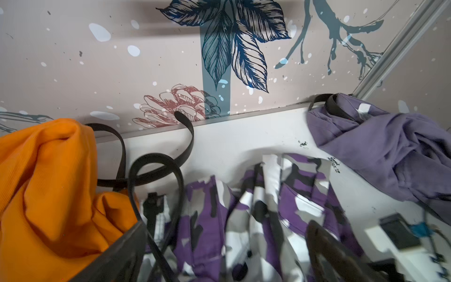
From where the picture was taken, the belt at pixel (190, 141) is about 42 centimeters away.
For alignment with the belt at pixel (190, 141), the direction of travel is left.
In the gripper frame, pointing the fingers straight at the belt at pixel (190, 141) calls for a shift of 9 centimeters left and 11 centimeters down.
